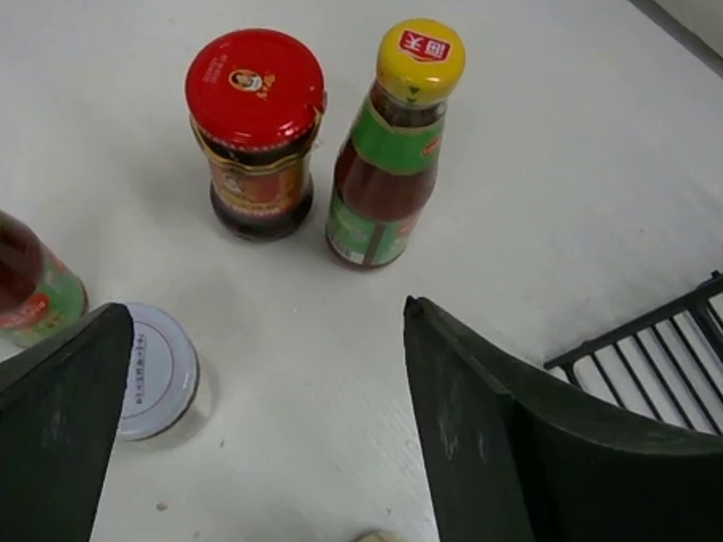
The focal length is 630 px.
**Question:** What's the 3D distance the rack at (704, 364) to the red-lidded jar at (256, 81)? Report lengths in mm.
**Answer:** 317 mm

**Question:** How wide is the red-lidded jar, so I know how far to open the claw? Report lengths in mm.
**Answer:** 57 mm

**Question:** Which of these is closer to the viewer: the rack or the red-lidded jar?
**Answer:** The red-lidded jar

